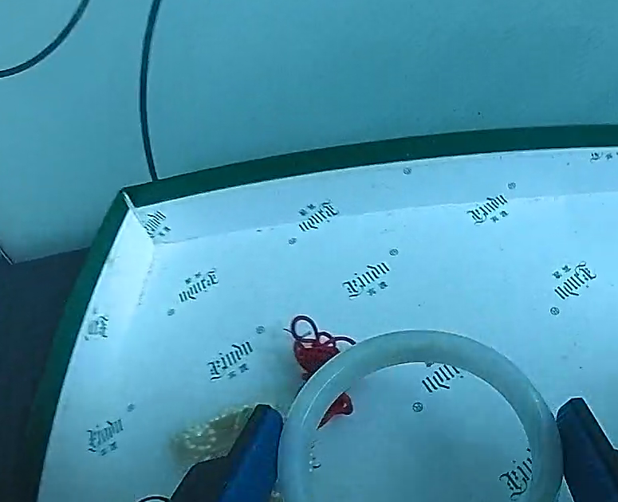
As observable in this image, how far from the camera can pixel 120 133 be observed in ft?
0.788

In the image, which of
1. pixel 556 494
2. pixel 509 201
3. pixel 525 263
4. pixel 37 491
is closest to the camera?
pixel 556 494

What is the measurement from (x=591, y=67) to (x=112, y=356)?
0.807ft

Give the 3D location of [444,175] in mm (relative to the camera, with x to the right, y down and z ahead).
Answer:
(53, -31, 189)

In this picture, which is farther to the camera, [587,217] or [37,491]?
[587,217]

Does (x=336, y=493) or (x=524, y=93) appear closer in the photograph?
(x=336, y=493)

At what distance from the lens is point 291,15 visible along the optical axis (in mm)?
192

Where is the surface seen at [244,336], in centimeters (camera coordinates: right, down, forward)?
(-2.5, 3.1, 18.1)

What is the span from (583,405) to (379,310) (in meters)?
0.089

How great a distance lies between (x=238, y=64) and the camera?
0.691 feet

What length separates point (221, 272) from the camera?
205 mm

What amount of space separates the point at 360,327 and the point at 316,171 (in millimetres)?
65

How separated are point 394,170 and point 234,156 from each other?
0.094 meters

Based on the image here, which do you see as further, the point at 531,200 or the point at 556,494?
the point at 531,200

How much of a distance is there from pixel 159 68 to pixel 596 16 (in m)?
0.200

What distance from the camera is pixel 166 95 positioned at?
223 mm

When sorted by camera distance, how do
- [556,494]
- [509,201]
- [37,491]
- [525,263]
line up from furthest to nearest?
[509,201] > [525,263] > [37,491] > [556,494]

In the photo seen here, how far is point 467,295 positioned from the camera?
0.168 m

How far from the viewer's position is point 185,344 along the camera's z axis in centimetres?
18.6

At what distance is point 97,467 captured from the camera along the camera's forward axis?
6.15 inches

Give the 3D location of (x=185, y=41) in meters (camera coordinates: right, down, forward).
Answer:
(-0.060, -0.093, 0.203)

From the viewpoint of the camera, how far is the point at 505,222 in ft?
0.605

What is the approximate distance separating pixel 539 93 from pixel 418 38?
2.56 inches
